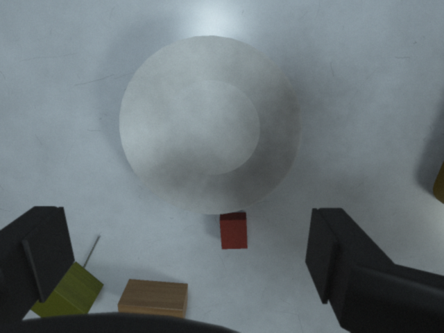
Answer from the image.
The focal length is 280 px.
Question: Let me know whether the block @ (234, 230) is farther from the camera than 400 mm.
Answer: no

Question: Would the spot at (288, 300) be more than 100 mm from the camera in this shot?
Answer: yes

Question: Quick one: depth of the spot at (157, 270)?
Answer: 357 mm

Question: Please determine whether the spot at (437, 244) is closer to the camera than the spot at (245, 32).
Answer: no

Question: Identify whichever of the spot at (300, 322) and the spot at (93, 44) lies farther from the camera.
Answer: the spot at (300, 322)

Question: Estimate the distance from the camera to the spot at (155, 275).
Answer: 361 mm

